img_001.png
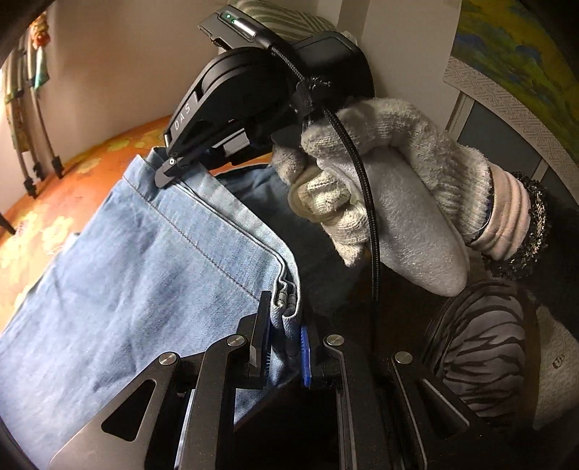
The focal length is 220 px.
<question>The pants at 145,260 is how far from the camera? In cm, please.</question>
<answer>13.9 centimetres.</answer>
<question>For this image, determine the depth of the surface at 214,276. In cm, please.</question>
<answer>13.2 centimetres.</answer>
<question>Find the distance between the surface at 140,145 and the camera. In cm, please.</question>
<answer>37.6 centimetres.</answer>
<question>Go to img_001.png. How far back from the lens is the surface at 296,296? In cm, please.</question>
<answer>10.7 centimetres.</answer>
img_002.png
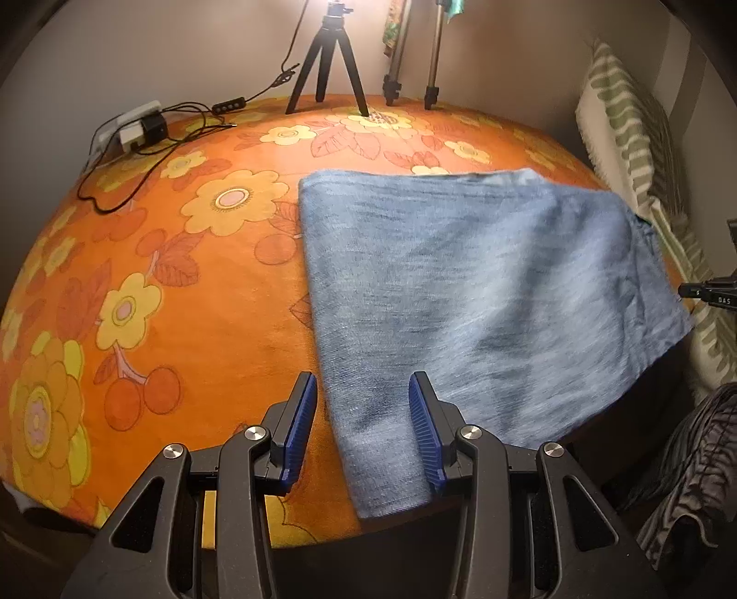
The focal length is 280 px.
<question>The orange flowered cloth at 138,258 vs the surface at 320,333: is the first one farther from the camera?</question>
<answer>Yes.</answer>
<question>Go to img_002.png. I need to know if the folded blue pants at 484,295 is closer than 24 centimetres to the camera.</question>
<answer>Yes.</answer>
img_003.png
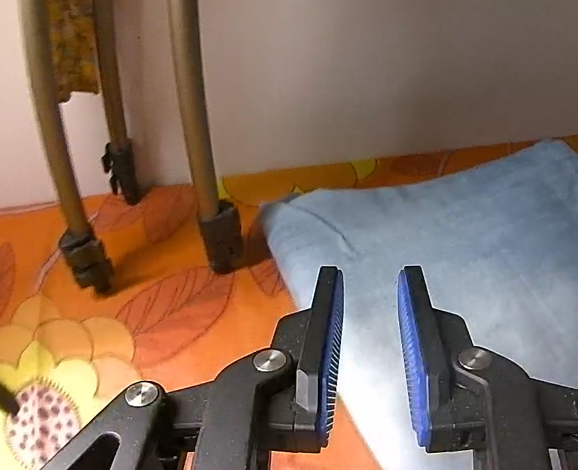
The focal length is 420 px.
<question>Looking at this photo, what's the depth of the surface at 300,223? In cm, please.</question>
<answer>25.9 centimetres.</answer>
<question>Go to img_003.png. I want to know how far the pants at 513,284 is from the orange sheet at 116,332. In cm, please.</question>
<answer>23.8 centimetres.</answer>
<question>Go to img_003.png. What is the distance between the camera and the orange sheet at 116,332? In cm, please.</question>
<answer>23.6 centimetres.</answer>
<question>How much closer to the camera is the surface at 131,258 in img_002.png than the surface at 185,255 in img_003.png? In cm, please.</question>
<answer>10.1 centimetres.</answer>
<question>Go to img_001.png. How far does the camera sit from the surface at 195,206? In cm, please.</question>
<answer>14.7 centimetres.</answer>
